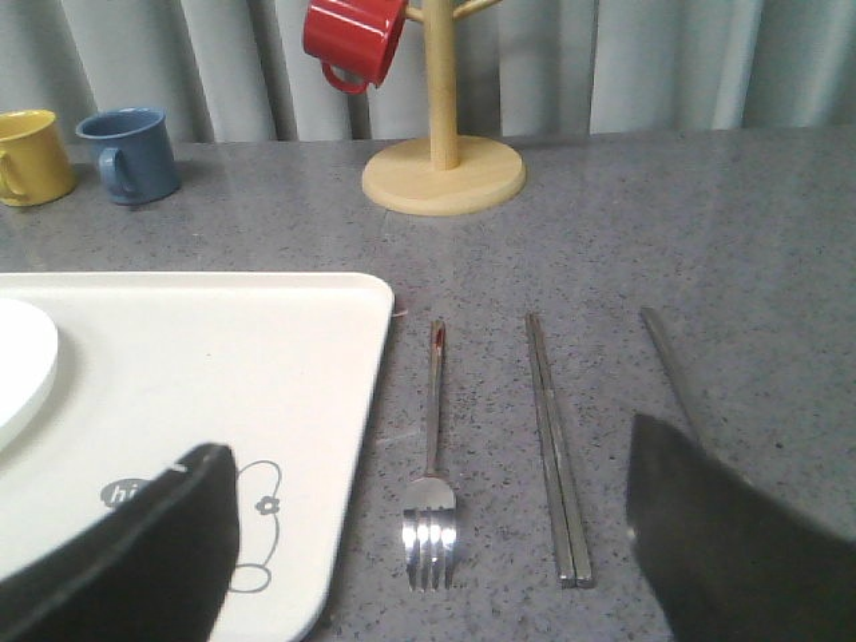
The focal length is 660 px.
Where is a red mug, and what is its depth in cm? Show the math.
Pixel: (355, 34)
Edges: (304, 46), (396, 46)
Size in pixels = 396 - 304 = 92 px
Real size ≈ 7.4 cm
Distance = focal length * real size / size in pixels = 660 * 7.4 / 92 = 53.1 cm
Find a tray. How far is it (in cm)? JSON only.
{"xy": [260, 361], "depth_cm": 40.5}
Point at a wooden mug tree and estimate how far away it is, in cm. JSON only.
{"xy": [442, 174], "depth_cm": 58.1}
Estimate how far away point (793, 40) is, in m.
0.618
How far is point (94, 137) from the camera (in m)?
0.557
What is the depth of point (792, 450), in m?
0.326
